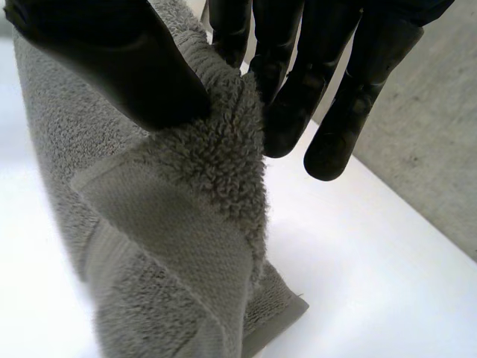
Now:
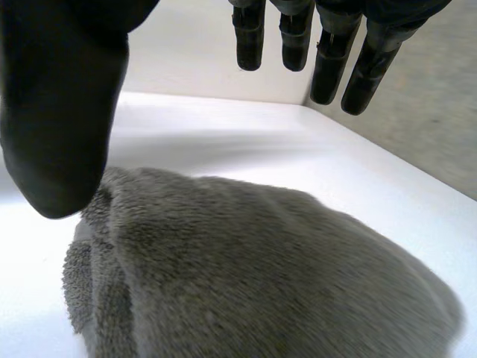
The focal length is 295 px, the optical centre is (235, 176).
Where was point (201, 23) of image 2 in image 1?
out of view
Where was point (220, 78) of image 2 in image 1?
out of view
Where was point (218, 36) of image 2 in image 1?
out of view
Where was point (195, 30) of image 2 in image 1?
out of view
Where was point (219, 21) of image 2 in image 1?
out of view
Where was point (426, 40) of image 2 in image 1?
out of view
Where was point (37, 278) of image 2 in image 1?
out of view
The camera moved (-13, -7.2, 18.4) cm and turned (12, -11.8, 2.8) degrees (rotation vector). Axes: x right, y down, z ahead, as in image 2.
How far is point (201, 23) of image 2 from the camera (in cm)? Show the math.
Same point in image 1: out of view, so can't triangulate
Depth ≈ 60.3 cm
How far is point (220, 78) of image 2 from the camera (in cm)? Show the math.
Same point in image 1: out of view, so can't triangulate
Depth ≈ 69.3 cm
